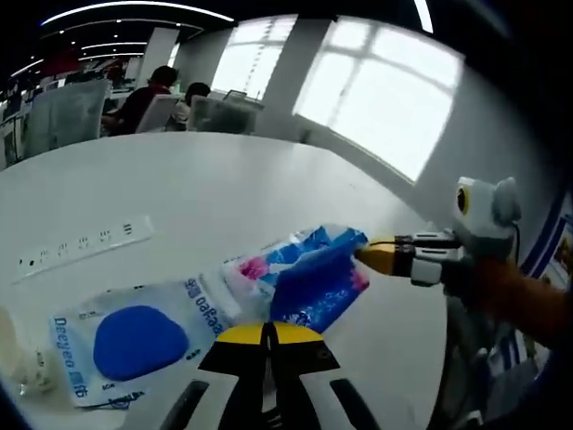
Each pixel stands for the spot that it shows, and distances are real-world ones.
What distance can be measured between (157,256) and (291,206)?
33.2cm

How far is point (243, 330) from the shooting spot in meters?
0.088

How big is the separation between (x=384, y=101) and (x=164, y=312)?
2.548m

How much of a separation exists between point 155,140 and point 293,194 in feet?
1.761

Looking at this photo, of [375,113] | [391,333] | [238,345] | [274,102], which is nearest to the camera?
[238,345]

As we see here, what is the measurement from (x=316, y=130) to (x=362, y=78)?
990 millimetres

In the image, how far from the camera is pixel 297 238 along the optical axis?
187 mm

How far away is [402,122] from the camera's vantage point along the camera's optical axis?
1.749 metres

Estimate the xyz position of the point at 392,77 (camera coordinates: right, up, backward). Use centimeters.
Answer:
(126.2, 164.9, -165.5)

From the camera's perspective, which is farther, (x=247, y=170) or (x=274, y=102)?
(x=274, y=102)

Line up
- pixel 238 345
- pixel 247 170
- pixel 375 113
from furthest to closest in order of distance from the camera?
pixel 375 113 → pixel 247 170 → pixel 238 345

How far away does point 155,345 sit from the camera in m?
0.134

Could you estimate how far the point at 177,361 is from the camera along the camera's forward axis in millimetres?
135

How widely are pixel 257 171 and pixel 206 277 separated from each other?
424mm

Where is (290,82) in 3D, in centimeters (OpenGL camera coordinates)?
(7.6, 203.8, -252.0)

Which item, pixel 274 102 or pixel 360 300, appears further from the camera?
pixel 274 102

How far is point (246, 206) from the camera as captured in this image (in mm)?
418

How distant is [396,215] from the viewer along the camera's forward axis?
0.807 meters

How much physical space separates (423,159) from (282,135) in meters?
1.978

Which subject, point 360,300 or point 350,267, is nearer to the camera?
point 350,267

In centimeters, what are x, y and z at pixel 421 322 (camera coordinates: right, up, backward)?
(29.9, -22.7, -30.7)

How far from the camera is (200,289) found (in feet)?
0.690

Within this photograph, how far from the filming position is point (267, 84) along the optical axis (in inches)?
109.16
